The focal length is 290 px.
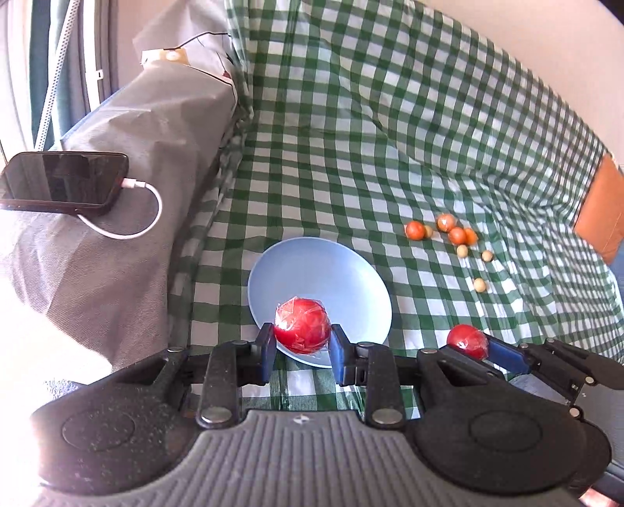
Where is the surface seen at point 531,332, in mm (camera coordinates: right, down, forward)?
(452, 144, 428)

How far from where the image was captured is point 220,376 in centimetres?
7.6

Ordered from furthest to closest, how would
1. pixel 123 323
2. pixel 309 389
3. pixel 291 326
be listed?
1. pixel 309 389
2. pixel 123 323
3. pixel 291 326

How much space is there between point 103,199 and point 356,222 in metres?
0.42

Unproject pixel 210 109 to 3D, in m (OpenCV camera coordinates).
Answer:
(-0.147, -0.239, 0.399)

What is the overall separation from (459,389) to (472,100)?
82.4 cm

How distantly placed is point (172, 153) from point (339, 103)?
1.460 ft

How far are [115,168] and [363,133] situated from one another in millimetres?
547

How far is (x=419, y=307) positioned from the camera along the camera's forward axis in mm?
428

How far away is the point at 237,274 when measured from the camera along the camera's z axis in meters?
0.38

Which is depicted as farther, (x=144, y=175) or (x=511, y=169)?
(x=511, y=169)

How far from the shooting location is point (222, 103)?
43.0 centimetres

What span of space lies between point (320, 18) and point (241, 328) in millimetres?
656

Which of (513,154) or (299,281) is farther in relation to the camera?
(513,154)

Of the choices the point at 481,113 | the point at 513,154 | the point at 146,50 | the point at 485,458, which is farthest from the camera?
the point at 513,154

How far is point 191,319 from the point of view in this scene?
31.8 cm

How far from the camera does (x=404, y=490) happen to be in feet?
0.12

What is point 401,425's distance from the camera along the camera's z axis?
0.183 ft

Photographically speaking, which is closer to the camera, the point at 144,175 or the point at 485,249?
the point at 144,175

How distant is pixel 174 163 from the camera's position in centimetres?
31.7

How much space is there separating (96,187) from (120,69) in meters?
0.86

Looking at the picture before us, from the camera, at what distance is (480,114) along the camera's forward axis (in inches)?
24.48

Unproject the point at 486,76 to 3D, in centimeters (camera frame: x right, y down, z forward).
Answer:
(49.7, -49.9, 55.1)
